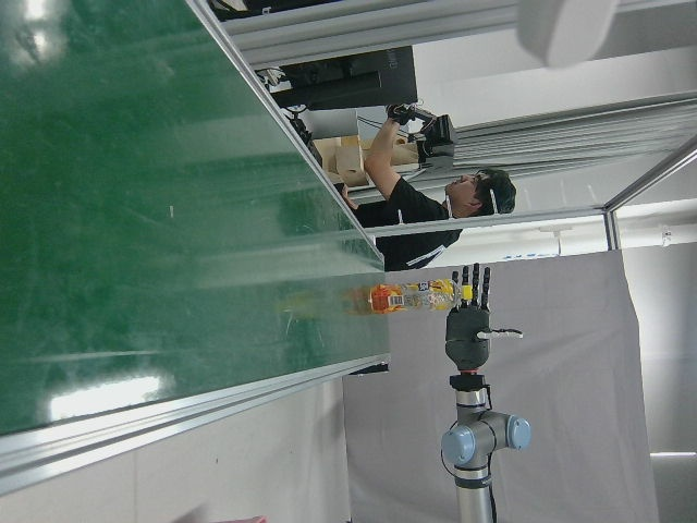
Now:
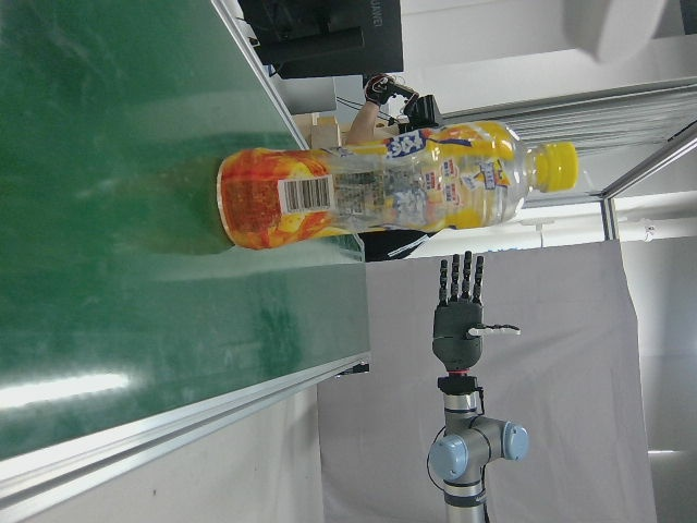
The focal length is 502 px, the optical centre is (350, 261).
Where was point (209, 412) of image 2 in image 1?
[276, 385]
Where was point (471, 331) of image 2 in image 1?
[479, 335]
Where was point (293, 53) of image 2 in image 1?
[320, 95]
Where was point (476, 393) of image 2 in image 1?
[484, 390]
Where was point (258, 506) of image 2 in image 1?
[293, 484]
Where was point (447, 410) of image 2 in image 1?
[458, 405]
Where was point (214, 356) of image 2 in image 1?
[277, 350]
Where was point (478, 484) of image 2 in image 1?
[484, 469]
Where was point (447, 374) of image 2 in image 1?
[458, 372]
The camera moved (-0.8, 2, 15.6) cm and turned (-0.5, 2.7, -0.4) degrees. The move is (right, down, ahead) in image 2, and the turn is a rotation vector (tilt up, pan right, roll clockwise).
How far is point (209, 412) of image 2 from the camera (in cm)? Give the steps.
Match in image 1: (276, 385)
Lens distortion: small
Corrected for the turn = (276, 385) rotated by (0.5, -2.7, 0.4) degrees = (251, 381)
Disparity in x = 251 - 209 = 42 px
Pixels from centre = 251 - 350 = -99 px
Depth = (focal length × move right - pixels from centre × move ahead) / disparity = (502 × (-0.8) - (-99) × 15.6) / 42 = (-401.6 - (-1544.4)) / 42 = 1142.8 / 42 = 27.2 cm
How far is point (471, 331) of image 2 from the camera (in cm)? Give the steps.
Match in image 1: (479, 335)
Lens distortion: small
Corrected for the turn = (479, 335) rotated by (0.5, -2.7, 0.4) degrees = (453, 331)
Disparity in x = 453 - 471 = -18 px
Pixels from centre = 453 - 350 = 103 px
Depth = (focal length × move right - pixels from centre × move ahead) / disparity = (502 × (-0.8) - 103 × 15.6) / (-18) = (-401.6 - 1606.8) / (-18) = -2008.4 / (-18) = 111.6 cm
